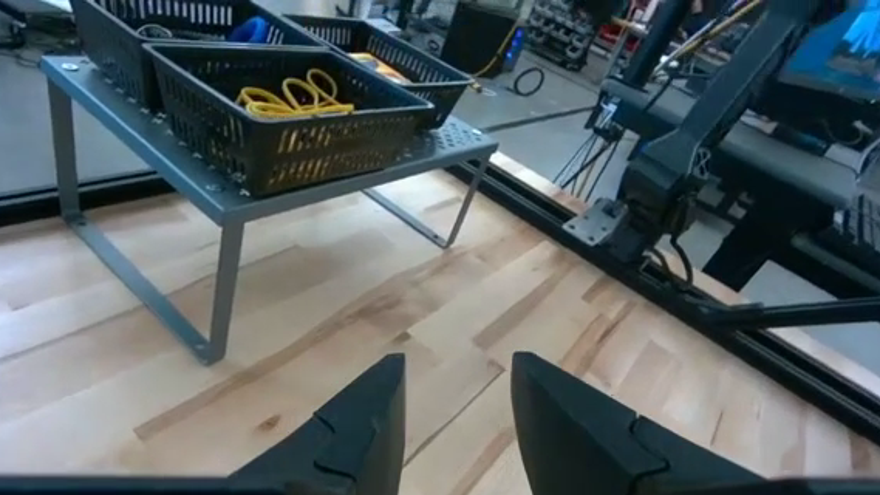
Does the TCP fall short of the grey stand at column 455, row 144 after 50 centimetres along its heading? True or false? False
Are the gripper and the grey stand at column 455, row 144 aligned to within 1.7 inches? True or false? True
